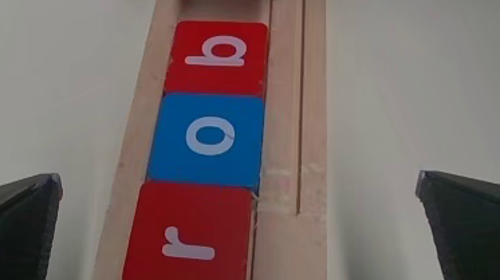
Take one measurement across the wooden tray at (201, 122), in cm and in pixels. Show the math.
Physical size ~ 6.1 cm
Edge pixels: (128, 121), (326, 125)
Size in pixels = sqrt((326 - 128)**2 + (125 - 121)**2) = 198 px
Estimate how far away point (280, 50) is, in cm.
17.6
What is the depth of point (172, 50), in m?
0.175
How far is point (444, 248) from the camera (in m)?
0.094
